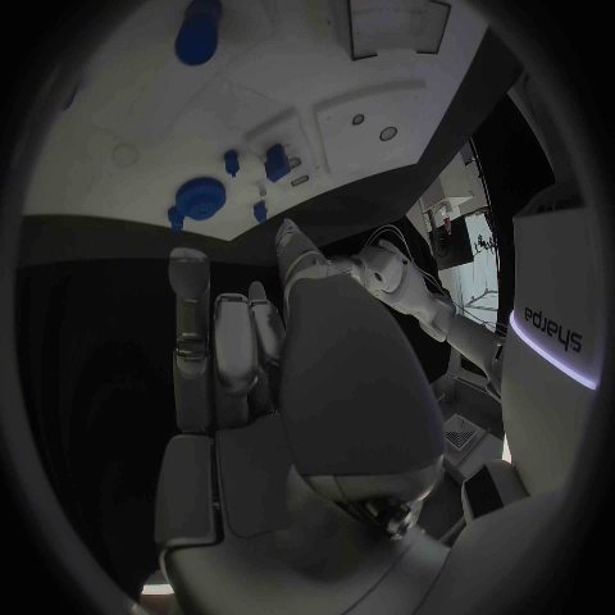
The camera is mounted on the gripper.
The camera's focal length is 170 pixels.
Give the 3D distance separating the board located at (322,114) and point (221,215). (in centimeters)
18.9 cm
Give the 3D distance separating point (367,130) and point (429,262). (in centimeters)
139.7 cm
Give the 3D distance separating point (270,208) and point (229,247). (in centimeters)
17.2 cm
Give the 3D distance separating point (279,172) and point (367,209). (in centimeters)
34.2 cm
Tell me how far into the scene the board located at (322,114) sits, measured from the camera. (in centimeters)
11.6 cm
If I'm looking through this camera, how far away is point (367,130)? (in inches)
5.5 in
